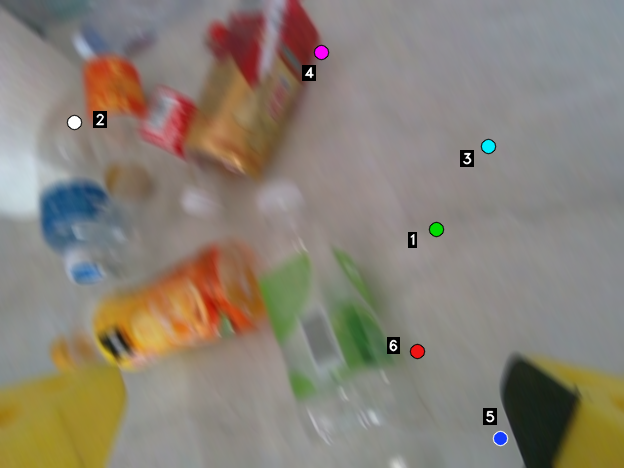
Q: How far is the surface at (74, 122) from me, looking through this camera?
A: around 44.8 centimeters
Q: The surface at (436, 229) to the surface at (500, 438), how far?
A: around 12.3 centimeters
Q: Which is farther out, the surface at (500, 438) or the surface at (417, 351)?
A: the surface at (417, 351)
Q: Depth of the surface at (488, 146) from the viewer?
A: around 24.8 centimeters
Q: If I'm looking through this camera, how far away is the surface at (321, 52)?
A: around 33.8 centimeters
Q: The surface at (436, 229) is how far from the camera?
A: around 24.9 centimeters
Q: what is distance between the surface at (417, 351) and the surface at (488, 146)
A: around 13.9 centimeters
